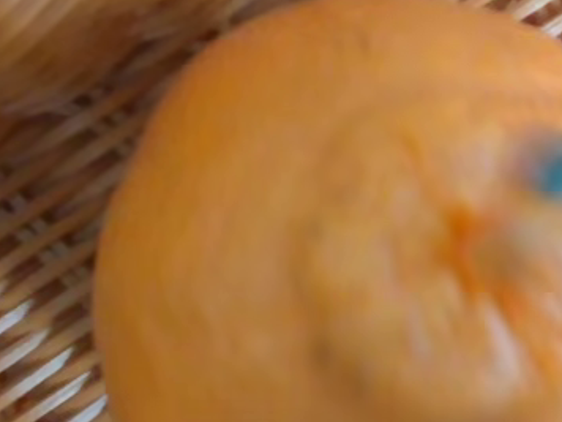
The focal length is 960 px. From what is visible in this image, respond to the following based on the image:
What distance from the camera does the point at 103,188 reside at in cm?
19.1

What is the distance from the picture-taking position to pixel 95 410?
0.642 ft

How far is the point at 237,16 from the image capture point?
0.19 metres

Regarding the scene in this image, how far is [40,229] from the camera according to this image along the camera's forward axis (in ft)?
0.63

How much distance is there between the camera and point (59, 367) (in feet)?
0.64

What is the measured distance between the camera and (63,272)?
0.631 feet
